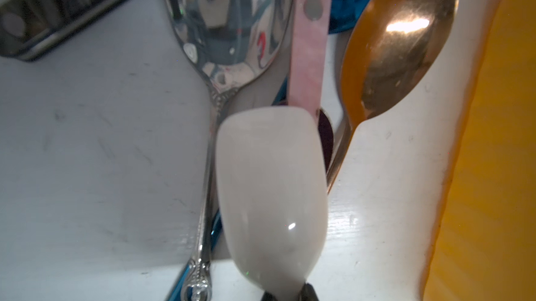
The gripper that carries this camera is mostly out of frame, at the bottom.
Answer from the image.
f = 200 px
To grasp the copper spoon near (388,62), the jaws have to slide right.
Along where the gripper points, the separation between its tips and the copper spoon near (388,62) is 3.3 cm.
With respect to the gripper tips, the lateral displacement of the silver ornate spoon near (230,37) is 2.2 cm left.
The fingertips would come level with the silver ornate spoon near (230,37) after a forward move of 3.0 cm.
In the tool frame, the up-or-down offset from the tool line to the copper spoon near (388,62) is 9.0 cm up.
